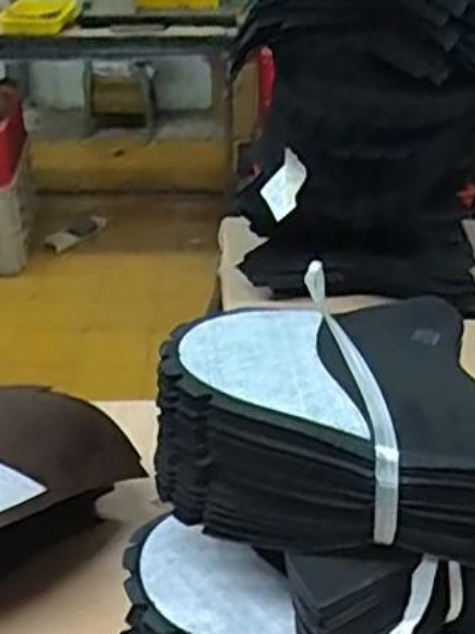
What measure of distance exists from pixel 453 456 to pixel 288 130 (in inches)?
21.66

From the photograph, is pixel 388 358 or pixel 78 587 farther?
pixel 78 587

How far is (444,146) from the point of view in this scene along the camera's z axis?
893 millimetres

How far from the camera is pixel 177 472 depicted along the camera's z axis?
0.508m

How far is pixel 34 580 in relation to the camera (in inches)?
26.85

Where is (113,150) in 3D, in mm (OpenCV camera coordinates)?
(-408, -545, 2846)

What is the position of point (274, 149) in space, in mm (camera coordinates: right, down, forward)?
(41, -182, 939)

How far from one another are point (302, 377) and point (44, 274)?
1874 mm

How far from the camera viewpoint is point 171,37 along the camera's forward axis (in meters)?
2.178

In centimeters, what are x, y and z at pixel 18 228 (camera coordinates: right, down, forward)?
(-55.6, -22.1, 216.9)

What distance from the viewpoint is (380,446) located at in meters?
0.445

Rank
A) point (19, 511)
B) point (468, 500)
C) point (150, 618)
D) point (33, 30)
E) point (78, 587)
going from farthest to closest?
1. point (33, 30)
2. point (78, 587)
3. point (19, 511)
4. point (150, 618)
5. point (468, 500)

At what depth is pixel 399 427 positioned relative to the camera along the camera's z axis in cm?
45.9

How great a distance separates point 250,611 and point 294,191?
520mm

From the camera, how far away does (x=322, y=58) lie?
33.82 inches

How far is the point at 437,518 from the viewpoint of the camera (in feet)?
1.447

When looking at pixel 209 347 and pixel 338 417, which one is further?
pixel 209 347

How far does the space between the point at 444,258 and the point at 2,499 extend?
22.66 inches

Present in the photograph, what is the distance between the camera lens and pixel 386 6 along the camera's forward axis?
2.726ft

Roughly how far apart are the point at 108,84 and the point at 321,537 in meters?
2.515

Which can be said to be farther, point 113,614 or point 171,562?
point 113,614

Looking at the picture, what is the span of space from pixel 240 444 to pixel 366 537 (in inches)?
3.43

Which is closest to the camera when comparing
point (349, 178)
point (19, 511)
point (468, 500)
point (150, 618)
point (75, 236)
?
point (468, 500)
